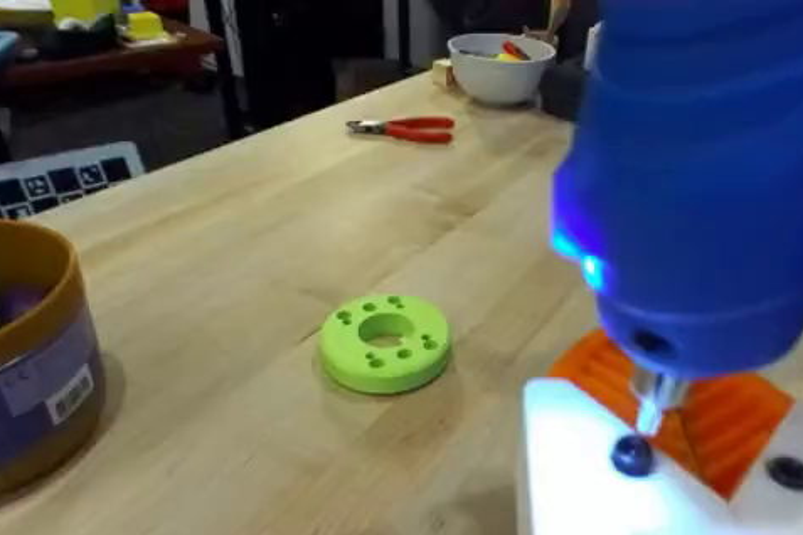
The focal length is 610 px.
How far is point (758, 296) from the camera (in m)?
0.103
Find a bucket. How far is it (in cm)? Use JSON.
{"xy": [10, 364], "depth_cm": 28.3}
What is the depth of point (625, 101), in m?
0.093
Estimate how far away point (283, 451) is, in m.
0.356
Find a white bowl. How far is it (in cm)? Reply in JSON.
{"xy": [500, 68], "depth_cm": 81.2}
